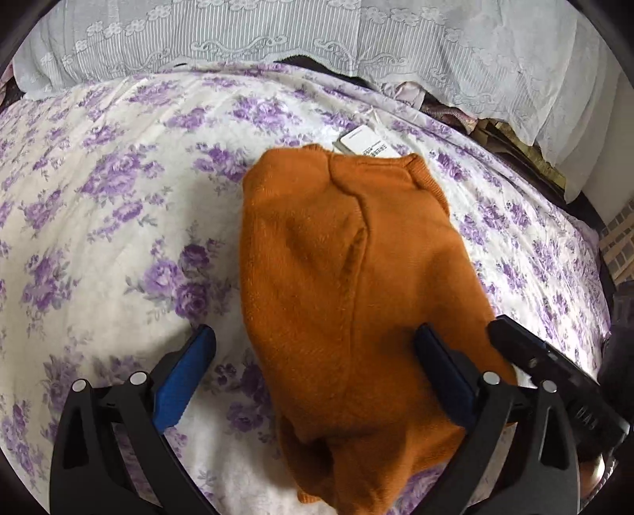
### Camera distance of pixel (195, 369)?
8.2cm

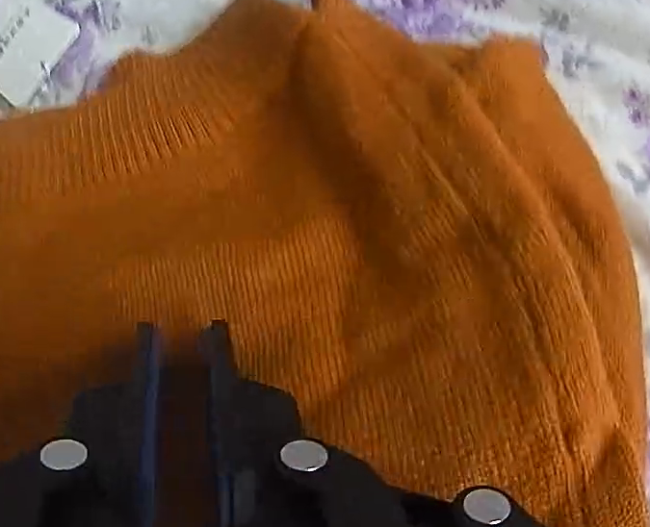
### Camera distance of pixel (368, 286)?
12.1cm

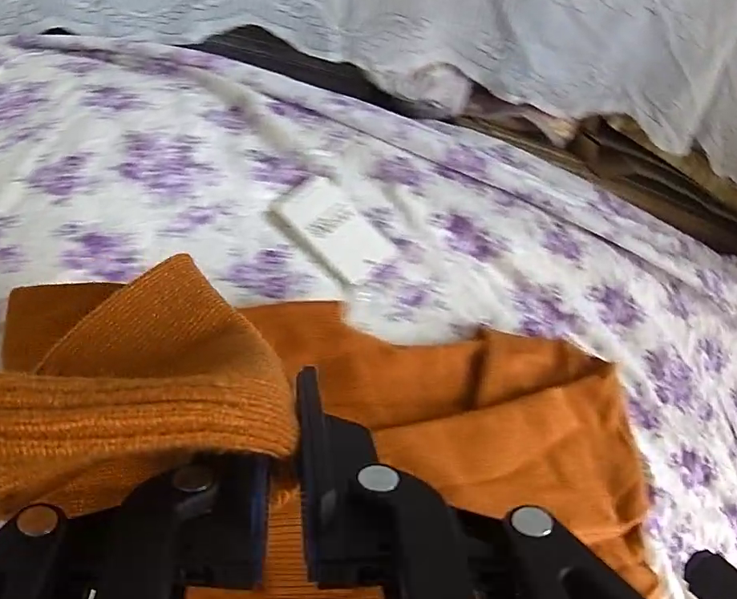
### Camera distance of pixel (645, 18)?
42.0cm

